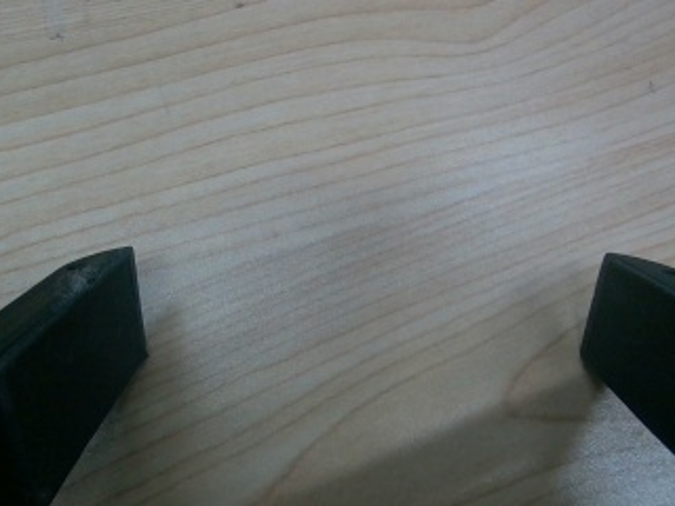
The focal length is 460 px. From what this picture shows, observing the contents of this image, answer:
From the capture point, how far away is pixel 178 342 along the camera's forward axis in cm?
9.7

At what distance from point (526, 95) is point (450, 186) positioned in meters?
0.04

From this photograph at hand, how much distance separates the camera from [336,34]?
13.6 centimetres

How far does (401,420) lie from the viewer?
0.09m

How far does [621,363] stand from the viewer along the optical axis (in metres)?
0.08

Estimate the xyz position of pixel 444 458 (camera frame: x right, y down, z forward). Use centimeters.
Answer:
(2.0, 4.0, 8.9)

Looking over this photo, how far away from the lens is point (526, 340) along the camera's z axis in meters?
0.10

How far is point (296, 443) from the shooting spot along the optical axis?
8.9cm

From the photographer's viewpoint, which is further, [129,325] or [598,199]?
[598,199]

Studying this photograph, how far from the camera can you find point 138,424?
0.09m

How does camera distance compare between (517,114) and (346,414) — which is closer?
(346,414)

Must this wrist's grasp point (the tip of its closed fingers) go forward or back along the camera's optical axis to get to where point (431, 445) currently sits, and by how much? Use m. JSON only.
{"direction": "back", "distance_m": 0.024}

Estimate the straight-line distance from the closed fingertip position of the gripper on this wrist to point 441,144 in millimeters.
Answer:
43

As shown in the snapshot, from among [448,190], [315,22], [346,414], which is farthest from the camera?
[315,22]

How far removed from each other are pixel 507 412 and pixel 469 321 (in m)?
0.02

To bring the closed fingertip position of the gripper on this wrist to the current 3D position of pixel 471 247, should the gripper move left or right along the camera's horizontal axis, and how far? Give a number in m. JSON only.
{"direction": "right", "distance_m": 0.026}

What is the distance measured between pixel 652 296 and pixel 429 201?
5.3 centimetres

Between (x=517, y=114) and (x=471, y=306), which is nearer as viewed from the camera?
(x=471, y=306)

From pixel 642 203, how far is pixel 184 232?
0.11 m

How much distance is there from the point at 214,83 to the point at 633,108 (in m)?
0.12

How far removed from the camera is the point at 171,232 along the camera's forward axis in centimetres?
10.7

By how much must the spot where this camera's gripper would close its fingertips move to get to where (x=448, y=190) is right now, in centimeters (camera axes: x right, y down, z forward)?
(2.2, -2.3, 0.1)

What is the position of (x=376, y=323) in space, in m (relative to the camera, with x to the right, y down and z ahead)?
(0.008, 0.015, 0.100)

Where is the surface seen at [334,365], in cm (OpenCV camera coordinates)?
(-0.1, 2.4, 9.6)

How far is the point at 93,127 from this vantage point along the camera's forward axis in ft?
0.39

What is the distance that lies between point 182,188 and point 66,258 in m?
0.03

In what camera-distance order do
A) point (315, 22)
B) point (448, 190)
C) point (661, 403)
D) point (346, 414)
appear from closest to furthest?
point (661, 403) → point (346, 414) → point (448, 190) → point (315, 22)
